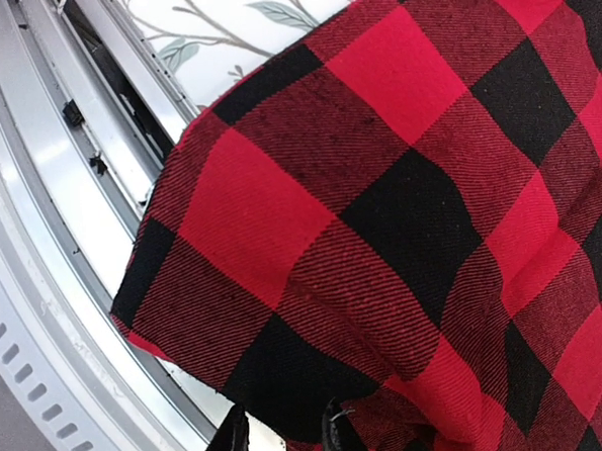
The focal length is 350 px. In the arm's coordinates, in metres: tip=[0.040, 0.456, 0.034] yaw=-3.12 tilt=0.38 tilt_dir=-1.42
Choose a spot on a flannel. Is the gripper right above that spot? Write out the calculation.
Flannel: at (371, 232)
Spot straight below the gripper: (285, 409)
Gap right in the image: about 0.023 m
Gap up in the image: about 0.055 m
Image right, in the arm's axes = (cos(yaw), sin(yaw)) = (cos(-3.12), sin(-3.12)) = (-1.000, -0.022)
Image up, in the arm's axes = (-sin(yaw), cos(yaw)) = (0.022, -1.000)
Move = gap right * image right + gap up * image up = 0.023 * (-1.000, -0.022) + 0.055 * (0.022, -1.000) = (-0.022, -0.056) m
Goal = tip + move = (0.040, 0.456) + (-0.022, -0.056) = (0.018, 0.400) m
Length of the move = sqrt((-0.022)^2 + (-0.056)^2) = 0.060 m
Lined up (within 0.02 m)? 0.060 >= 0.02, so no
